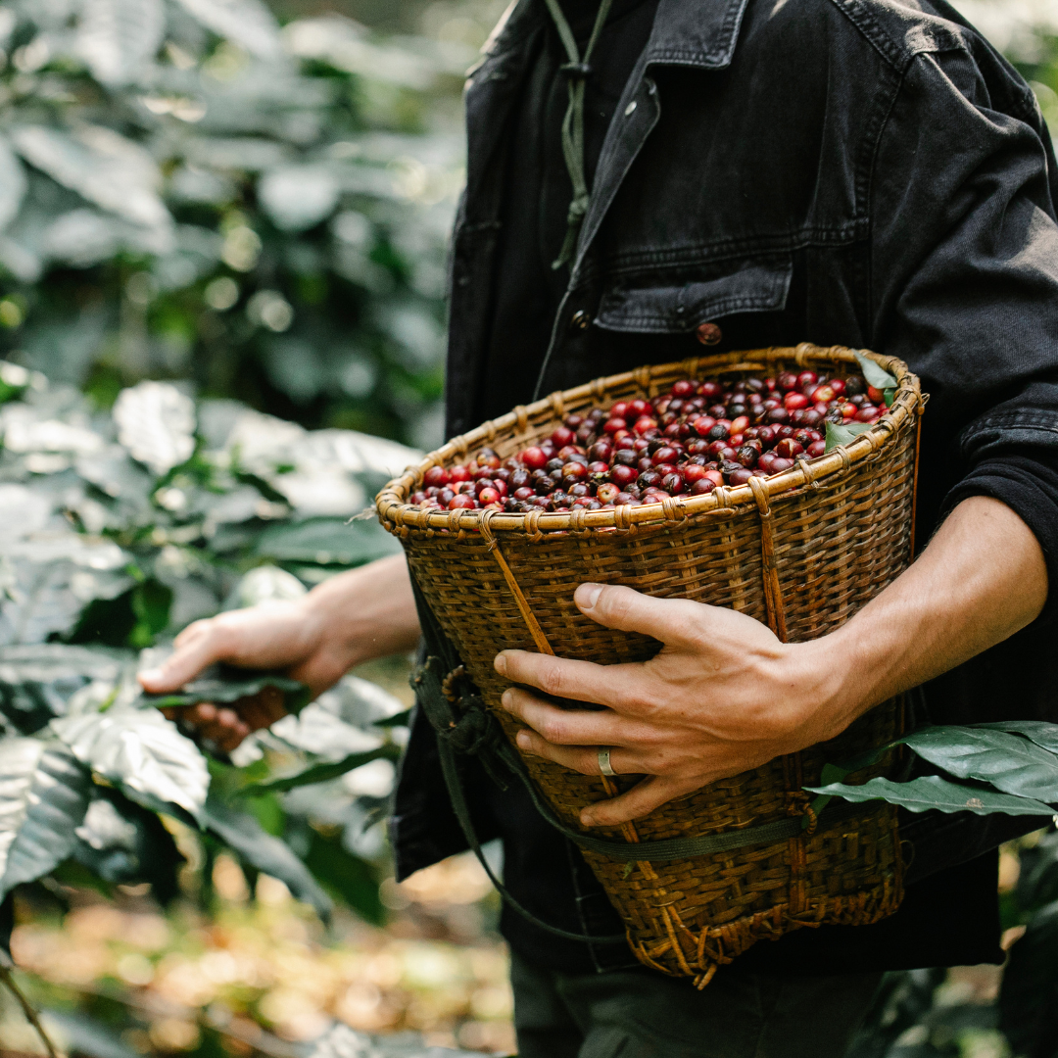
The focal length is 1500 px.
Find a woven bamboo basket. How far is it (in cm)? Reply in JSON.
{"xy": [705, 560], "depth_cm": 80.3}
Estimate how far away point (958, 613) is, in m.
0.819
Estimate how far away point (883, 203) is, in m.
0.883
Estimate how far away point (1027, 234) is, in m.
0.861
